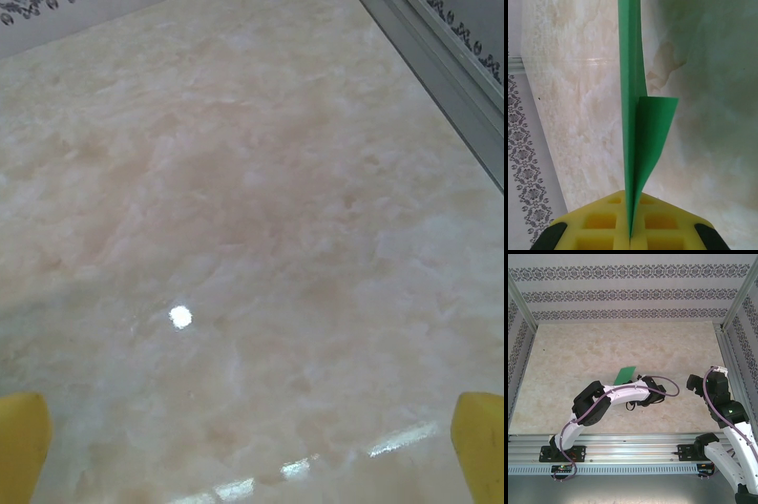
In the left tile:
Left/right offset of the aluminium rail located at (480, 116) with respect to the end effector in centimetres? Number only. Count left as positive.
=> -22.3
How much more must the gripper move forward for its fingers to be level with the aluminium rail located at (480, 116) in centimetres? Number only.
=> 34.4
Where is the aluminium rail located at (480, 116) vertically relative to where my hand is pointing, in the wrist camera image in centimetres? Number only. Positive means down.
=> -2.3
